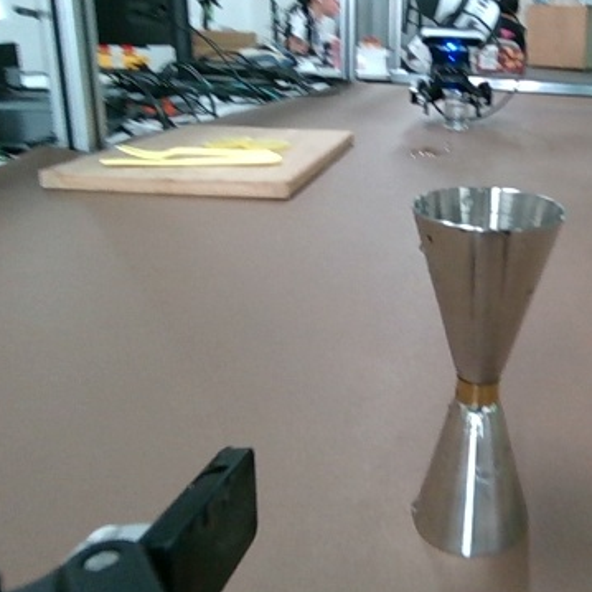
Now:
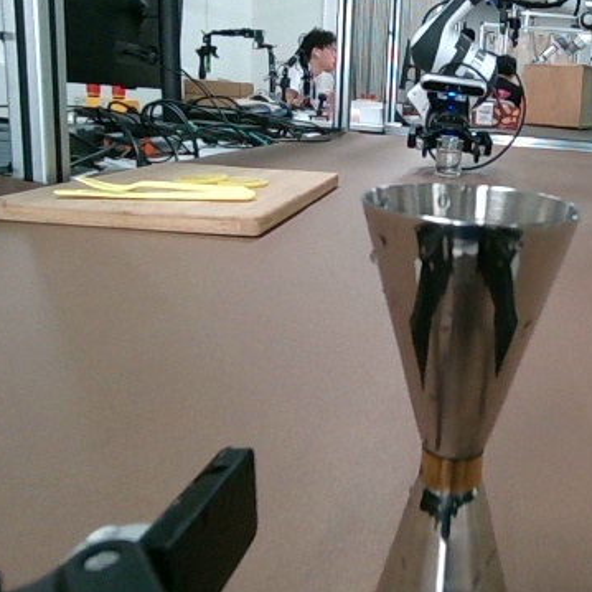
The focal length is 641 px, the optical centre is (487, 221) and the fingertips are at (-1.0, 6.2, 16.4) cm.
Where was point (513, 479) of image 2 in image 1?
[524, 399]
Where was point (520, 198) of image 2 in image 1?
[522, 199]
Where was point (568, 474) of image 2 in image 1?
[569, 398]
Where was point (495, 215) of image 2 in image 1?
[505, 217]
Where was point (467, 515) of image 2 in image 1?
[489, 423]
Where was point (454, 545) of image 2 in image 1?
[481, 441]
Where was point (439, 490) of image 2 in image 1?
[470, 405]
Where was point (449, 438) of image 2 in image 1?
[476, 369]
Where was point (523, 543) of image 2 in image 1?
[532, 446]
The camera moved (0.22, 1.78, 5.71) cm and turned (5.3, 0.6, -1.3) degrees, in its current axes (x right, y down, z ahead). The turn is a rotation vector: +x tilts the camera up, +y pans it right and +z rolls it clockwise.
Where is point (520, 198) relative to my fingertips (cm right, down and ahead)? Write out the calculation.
Match in image 1: (522, 199)
Lens distortion: small
Corrected for the turn = (522, 199) rotated by (-5.3, -0.6, 1.3) degrees = (515, 259)
Disparity in y = 259 − 198 = 61 px
Pixels from centre = 259 − 221 = 38 px
Depth = (focal length × move down − pixels from centre × move ahead) ÷ disparity = (641 × 1.78 − 38 × 5.71) ÷ 61 = (1140.98 − 216.98) ÷ 61 = 924 ÷ 61 = 15.1 cm
Right of the camera = (x − centre x) × depth ÷ focal length = (520 − 487) × 15.1 ÷ 641 = 0.8 cm
Down from the camera = (y − centre y) × depth ÷ focal length = (198 − 221) × 15.1 ÷ 641 = -0.5 cm
Offset = (right, down, depth) − fingertips = (0.8, -0.5, 15.1) − (-1.0, 6.2, 16.4) = (1.8, -6.7, -1.3) cm
Between the fingers? no
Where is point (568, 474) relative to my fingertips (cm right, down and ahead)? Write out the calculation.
Match in image 1: (569, 398)
Lens distortion: small
Corrected for the turn = (569, 398) rotated by (-5.3, -0.6, 1.3) degrees = (560, 465)
Disparity in y = 465 − 474 = -9 px, too small to triangulate
Estimated depth ≈ 24.0 cm
Right of the camera = (x − centre x) × depth ÷ focal length = (568 − 487) × 24.0 ÷ 641 = 3.0 cm
Down from the camera = (y − centre y) × depth ÷ focal length = (474 − 221) × 24.0 ÷ 641 = 9.5 cm
Offset = (right, down, depth) − fingertips = (3.0, 9.5, 24.0) − (-1.0, 6.2, 16.4) = (4.0, 3.3, 7.6) cm
Between the fingers? no
